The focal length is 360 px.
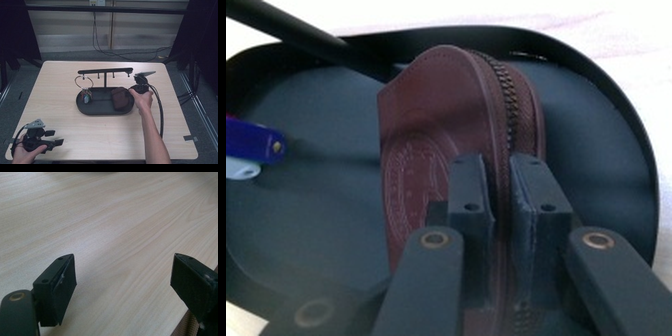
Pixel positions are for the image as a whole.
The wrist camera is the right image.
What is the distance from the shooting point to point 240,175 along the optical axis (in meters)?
0.246

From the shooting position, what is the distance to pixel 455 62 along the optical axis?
12.4 cm

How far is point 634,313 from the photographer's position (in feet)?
0.168

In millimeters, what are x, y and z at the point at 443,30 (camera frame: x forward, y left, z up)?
(166, 2, 63)

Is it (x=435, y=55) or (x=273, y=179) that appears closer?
(x=435, y=55)

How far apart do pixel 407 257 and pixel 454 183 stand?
1.09 inches

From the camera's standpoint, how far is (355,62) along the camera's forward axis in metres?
0.194

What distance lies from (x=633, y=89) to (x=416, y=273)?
129 mm

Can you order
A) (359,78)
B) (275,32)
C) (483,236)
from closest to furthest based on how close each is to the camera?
(483,236)
(275,32)
(359,78)

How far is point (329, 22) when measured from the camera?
24.1 centimetres

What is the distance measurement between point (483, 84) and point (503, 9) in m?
0.087

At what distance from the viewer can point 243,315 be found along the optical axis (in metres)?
0.249

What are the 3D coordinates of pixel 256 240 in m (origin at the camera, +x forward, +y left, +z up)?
(0.251, 0.131, -0.049)

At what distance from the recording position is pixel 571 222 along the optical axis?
0.078m

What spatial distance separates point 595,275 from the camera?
0.061 metres

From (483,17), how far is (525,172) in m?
0.120

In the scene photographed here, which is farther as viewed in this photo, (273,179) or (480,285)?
(273,179)

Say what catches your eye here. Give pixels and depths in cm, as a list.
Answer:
- pouch (460, 129): 12.5 cm
